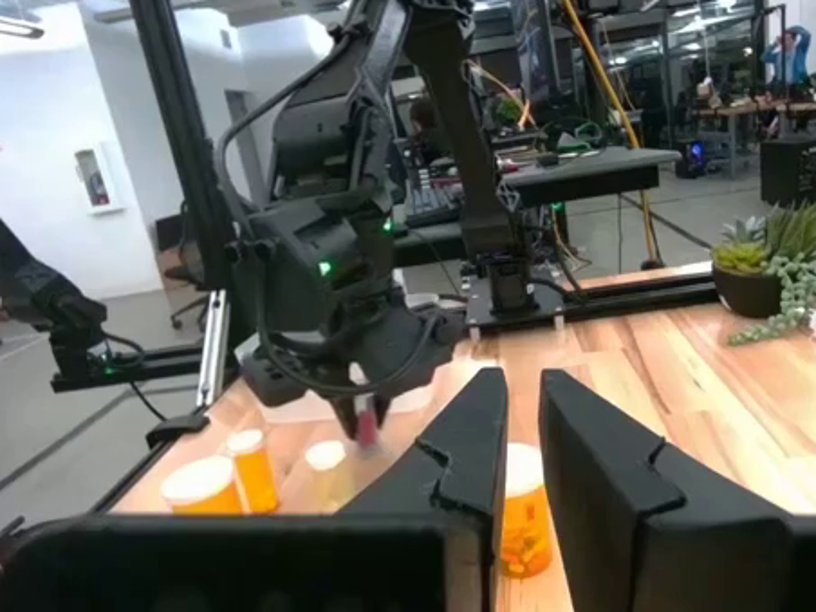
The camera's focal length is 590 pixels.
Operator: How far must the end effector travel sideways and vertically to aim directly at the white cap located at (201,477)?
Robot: Left by 195mm, down by 200mm
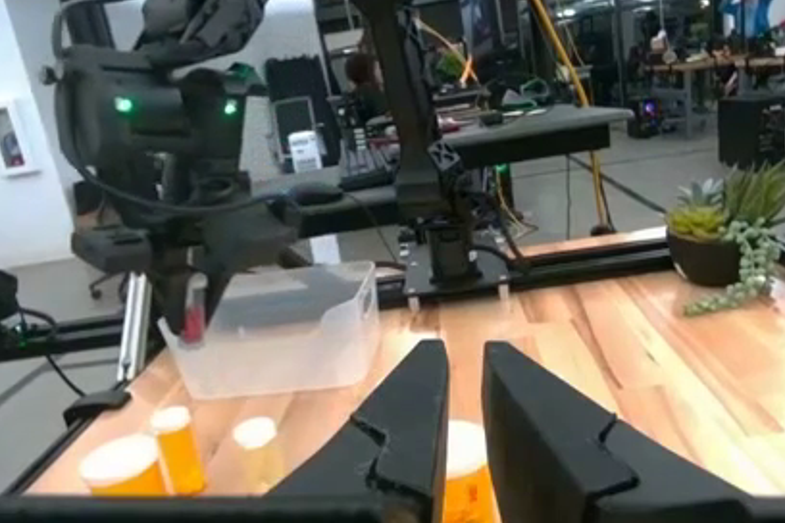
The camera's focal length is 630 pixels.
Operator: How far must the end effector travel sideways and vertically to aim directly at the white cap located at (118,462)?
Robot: Left by 195mm, down by 200mm
